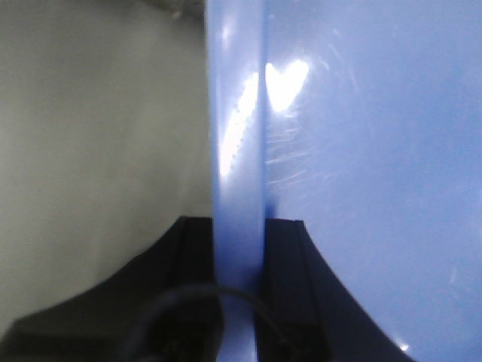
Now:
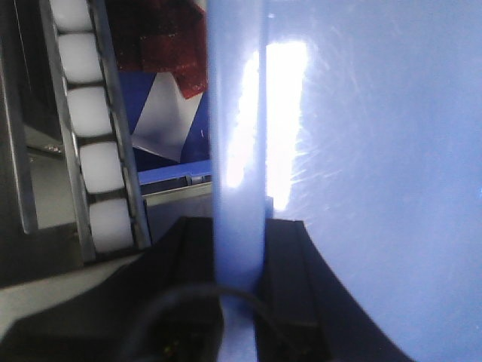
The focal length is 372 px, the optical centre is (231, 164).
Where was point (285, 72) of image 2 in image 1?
[281, 72]
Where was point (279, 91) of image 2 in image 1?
[276, 91]
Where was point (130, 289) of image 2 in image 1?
on the gripper
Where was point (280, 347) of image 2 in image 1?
on the gripper
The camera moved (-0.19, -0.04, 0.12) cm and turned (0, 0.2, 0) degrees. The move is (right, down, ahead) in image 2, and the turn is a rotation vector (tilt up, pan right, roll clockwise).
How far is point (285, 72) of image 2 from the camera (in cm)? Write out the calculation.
Same point in image 1: (281, 72)
Lens distortion: small
Corrected for the turn = (281, 72) rotated by (0, -0.2, 0) degrees = (280, 72)
Parallax in x = 280 − 285 = -5 px, too small to triangulate
Estimated depth ≈ 15.7 cm
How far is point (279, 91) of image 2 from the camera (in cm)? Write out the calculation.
Same point in image 1: (276, 91)
Lens distortion: small
Corrected for the turn = (276, 91) rotated by (0, -0.2, 0) degrees = (275, 91)
Parallax in x = 275 − 279 = -4 px, too small to triangulate
Estimated depth ≈ 15.9 cm
